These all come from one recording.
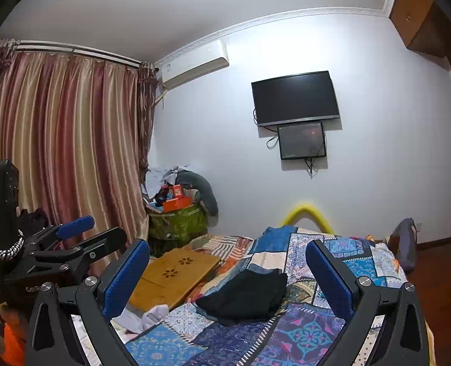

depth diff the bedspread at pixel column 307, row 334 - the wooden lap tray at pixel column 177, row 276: -1.6 ft.
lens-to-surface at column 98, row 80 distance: 4.7 ft.
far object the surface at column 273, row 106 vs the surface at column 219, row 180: The surface at column 219, row 180.
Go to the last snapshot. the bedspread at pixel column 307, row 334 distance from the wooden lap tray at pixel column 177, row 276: 2.1 ft.
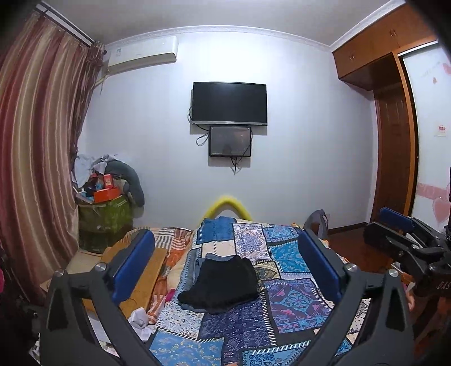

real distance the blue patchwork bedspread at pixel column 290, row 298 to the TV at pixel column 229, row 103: 5.2 ft.
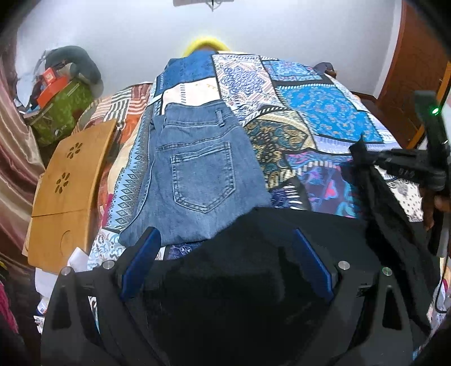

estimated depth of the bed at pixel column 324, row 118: 1.1 ft.
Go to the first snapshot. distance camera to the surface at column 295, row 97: 4.6 ft.
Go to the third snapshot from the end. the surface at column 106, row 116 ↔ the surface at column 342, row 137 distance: 7.4 ft.
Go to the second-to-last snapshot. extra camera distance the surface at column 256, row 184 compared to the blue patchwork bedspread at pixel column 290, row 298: 4.4 ft.
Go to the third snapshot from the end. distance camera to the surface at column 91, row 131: 4.5 ft.
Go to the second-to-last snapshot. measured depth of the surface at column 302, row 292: 1.5 ft.
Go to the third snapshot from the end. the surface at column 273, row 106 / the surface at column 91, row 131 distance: 5.6 ft.
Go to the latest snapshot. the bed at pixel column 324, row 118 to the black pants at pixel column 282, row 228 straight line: 1.0 ft.
